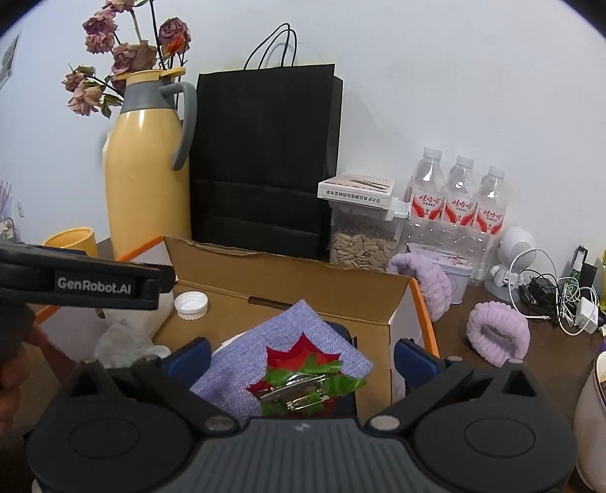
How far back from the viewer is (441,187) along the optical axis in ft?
1.408

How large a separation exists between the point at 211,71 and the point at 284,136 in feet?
0.951

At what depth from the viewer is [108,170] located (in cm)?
32.3

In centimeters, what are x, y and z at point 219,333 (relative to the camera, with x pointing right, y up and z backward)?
(-9.4, -6.7, -29.9)

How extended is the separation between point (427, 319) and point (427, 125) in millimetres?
380

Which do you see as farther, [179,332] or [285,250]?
[285,250]

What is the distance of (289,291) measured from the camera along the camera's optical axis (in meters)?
0.346

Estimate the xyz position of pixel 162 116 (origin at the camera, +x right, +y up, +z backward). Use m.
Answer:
(-0.200, 0.222, -0.316)

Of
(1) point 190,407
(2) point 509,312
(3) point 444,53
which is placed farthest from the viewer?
(3) point 444,53

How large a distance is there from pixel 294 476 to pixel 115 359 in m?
0.189

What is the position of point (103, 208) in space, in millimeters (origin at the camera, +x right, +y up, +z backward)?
(-627, 202, -701)

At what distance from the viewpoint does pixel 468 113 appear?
386 mm

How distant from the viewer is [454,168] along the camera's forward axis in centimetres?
42.6

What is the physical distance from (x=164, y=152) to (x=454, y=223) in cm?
47.0

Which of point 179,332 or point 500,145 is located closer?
point 179,332

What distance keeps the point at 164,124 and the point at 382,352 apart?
16.18 inches

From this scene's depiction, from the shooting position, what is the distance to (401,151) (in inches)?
17.92

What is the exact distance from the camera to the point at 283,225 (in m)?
0.450

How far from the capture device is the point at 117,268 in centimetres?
10.4

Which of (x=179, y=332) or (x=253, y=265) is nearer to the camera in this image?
(x=179, y=332)

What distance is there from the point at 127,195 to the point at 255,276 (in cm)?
22.1

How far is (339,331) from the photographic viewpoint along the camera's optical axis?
0.277 metres

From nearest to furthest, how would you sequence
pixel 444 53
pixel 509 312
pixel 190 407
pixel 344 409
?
pixel 190 407 < pixel 344 409 < pixel 509 312 < pixel 444 53
